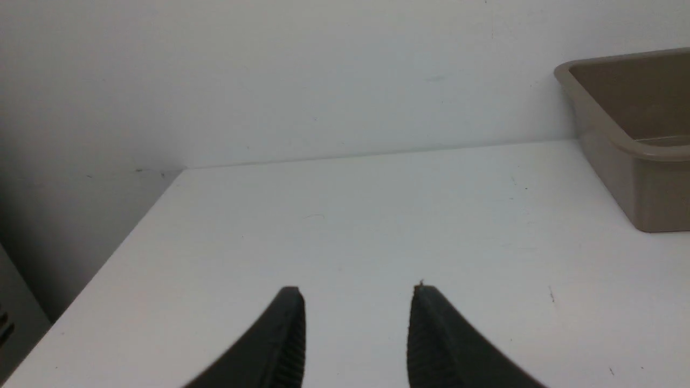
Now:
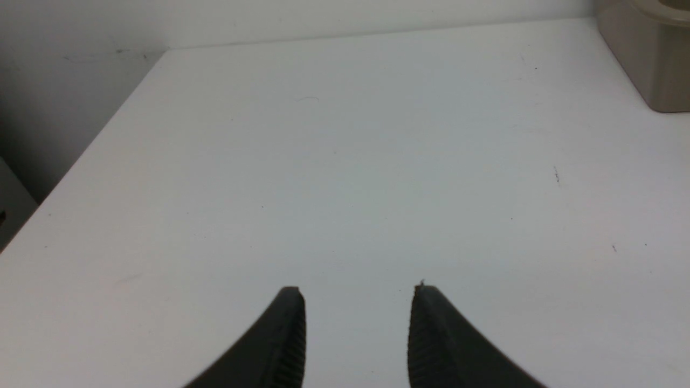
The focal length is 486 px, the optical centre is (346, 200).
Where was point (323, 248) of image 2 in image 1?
[328, 372]
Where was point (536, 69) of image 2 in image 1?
[525, 189]
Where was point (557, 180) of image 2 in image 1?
[552, 301]
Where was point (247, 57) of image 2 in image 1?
[258, 177]
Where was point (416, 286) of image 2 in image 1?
on the gripper
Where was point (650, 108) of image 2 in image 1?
[635, 227]
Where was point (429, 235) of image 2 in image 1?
hidden
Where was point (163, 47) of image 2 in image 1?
[180, 166]
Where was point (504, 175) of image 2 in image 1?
[502, 295]
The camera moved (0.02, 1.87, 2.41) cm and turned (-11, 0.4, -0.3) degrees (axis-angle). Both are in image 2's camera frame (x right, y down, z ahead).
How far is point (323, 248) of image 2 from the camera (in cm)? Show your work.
In image 1: (328, 372)
Lens distortion: small
Corrected for the turn = (328, 372) rotated by (11, -0.4, 0.3) degrees = (325, 272)
Parallax in y = 272 - 248 = 24 px
Pixels from centre = 272 - 200 = 72 px
Depth = (focal length * move down - pixels from centre * move ahead) / parallax = (486 * 1.87 - 72 * 2.41) / 24 = (908.82 - 173.52) / 24 = 735.3 / 24 = 30.6 cm
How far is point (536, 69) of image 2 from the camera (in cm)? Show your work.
In image 1: (525, 189)
Lens distortion: small
Corrected for the turn = (525, 189) rotated by (11, -0.4, 0.3) degrees = (526, 95)
Parallax in y = 95 - 69 = 26 px
Pixels from centre = 95 - 200 = -105 px
Depth = (focal length * move down - pixels from centre * move ahead) / parallax = (486 * 1.87 - (-105) * 2.41) / 26 = (908.82 - (-253.05)) / 26 = 1161.87 / 26 = 44.7 cm
